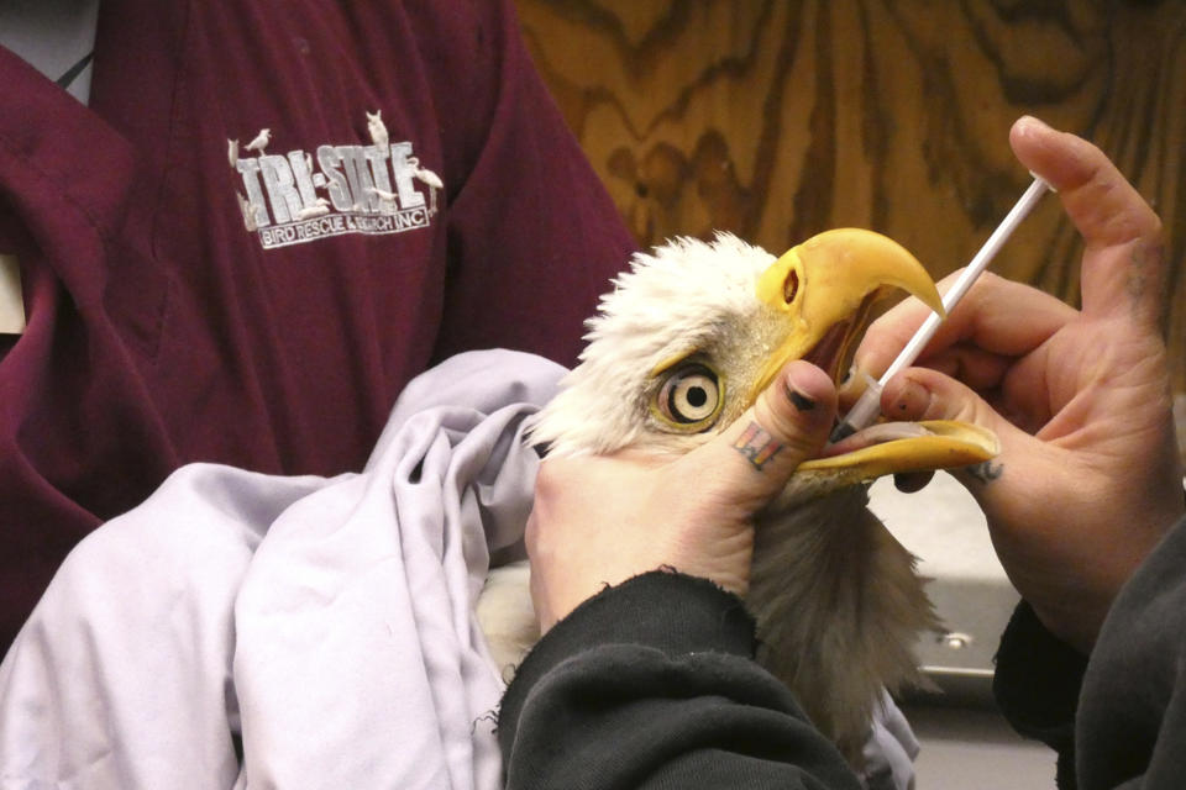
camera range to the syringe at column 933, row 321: 63 cm
